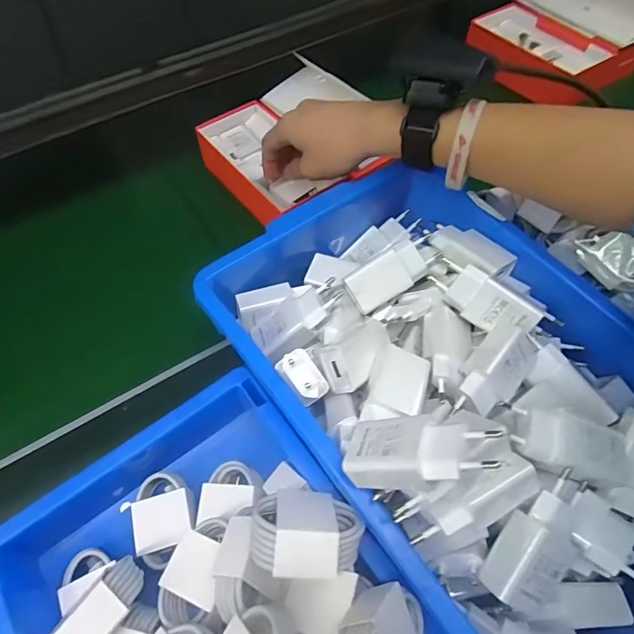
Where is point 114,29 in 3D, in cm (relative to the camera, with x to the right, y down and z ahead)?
(-46.7, -66.2, 100.0)

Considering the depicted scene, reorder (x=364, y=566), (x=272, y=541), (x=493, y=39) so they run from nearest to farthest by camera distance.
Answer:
(x=272, y=541)
(x=364, y=566)
(x=493, y=39)

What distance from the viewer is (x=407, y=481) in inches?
9.31

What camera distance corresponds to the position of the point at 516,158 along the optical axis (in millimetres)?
343

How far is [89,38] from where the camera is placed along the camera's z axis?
100.8cm

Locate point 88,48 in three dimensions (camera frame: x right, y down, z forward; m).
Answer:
(-0.539, -0.632, 1.020)

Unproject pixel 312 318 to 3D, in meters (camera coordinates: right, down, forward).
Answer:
(-0.004, 0.001, 0.337)

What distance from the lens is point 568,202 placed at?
0.322 m

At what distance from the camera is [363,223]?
431 mm

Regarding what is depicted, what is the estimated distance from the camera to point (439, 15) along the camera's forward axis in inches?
57.52

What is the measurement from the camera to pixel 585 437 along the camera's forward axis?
281 mm

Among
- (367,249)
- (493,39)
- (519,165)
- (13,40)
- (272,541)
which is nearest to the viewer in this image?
(272,541)

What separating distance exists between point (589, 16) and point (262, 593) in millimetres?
785

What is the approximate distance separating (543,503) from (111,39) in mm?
1228

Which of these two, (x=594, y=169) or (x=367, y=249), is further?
(x=367, y=249)

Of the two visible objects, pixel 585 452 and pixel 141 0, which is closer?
pixel 585 452

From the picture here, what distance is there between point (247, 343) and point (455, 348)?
158 millimetres

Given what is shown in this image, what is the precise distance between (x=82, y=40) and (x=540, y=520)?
1.265 m

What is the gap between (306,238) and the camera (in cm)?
40.7

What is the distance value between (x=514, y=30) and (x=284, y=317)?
60.7cm

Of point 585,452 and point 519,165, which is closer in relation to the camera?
point 585,452

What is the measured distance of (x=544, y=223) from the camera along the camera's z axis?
39.5 centimetres

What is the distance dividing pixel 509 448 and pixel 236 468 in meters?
0.190
